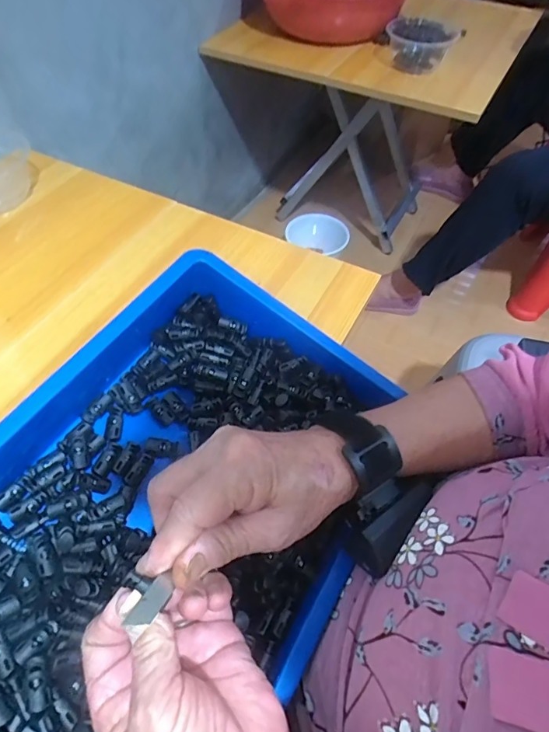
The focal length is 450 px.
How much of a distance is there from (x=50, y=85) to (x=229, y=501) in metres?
0.795

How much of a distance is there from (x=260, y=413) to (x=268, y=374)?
0.053 meters

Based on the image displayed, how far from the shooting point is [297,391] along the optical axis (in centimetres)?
38.6

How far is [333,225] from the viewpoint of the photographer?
49.53 inches

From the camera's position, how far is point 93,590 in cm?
29.0

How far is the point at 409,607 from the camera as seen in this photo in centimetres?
25.0

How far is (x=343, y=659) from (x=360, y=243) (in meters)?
1.285

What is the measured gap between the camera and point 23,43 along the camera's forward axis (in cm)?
66.1

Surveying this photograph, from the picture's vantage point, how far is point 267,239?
58.1cm

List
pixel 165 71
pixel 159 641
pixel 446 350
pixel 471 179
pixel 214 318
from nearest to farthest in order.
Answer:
pixel 159 641
pixel 214 318
pixel 165 71
pixel 446 350
pixel 471 179

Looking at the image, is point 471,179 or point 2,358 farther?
point 471,179

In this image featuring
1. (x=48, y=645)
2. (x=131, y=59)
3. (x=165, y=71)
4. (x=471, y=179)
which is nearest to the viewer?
(x=48, y=645)

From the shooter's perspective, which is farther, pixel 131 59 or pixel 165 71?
pixel 165 71

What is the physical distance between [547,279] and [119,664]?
1207 millimetres

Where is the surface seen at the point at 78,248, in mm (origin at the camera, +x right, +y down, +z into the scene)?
(-247, -149, 562)

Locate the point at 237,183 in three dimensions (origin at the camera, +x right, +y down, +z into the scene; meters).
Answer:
(-0.113, -0.558, 1.361)

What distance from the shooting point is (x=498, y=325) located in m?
1.205

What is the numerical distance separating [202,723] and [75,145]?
0.881 meters

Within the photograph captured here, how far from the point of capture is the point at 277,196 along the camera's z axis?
1.503 metres

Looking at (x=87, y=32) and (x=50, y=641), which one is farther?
(x=87, y=32)

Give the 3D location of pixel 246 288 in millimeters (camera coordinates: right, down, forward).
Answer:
(-25, -68, 391)

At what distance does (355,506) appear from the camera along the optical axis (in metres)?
0.300

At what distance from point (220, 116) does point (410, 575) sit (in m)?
1.195
